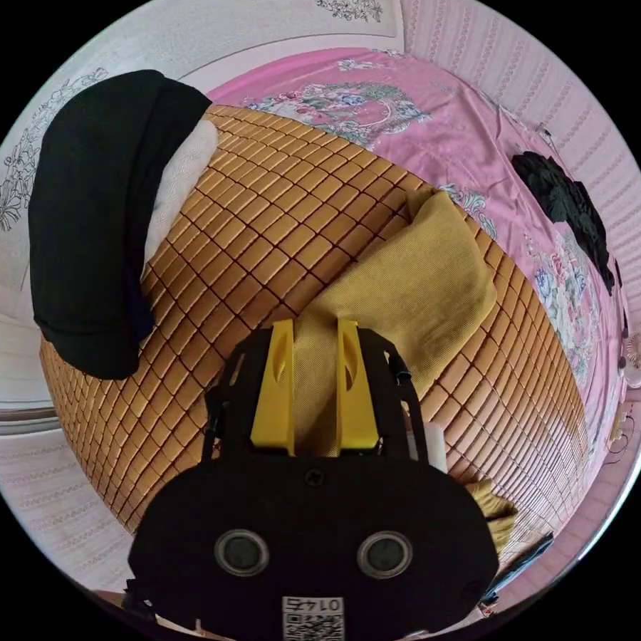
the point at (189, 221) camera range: 14 cm
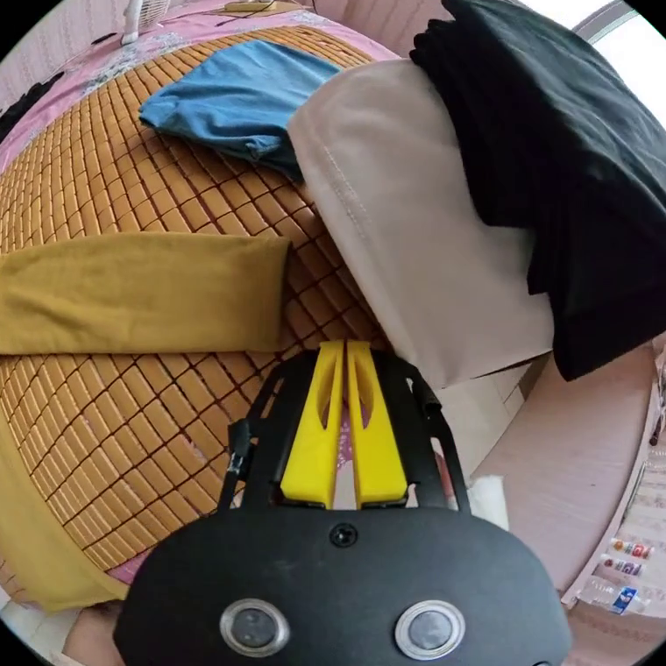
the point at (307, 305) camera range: 25 cm
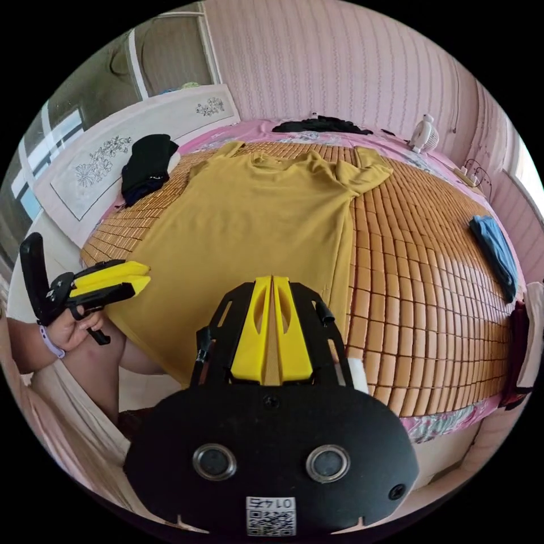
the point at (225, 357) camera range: 6 cm
